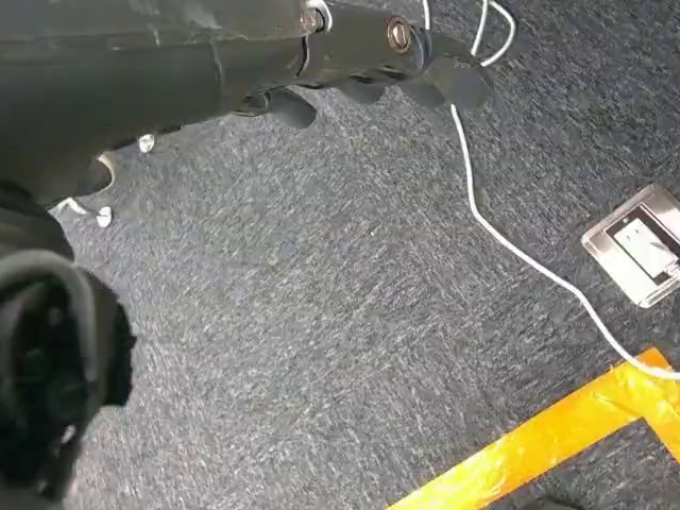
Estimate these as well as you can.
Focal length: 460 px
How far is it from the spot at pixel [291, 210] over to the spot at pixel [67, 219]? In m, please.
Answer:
0.885 m
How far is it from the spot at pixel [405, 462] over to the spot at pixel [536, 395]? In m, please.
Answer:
0.238 m
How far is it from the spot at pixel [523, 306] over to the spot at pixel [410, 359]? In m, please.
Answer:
0.200 m
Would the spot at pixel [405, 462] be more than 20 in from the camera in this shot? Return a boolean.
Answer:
true
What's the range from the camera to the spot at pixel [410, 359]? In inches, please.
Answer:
28.5 in
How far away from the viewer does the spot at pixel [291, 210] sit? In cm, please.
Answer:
92.0 cm
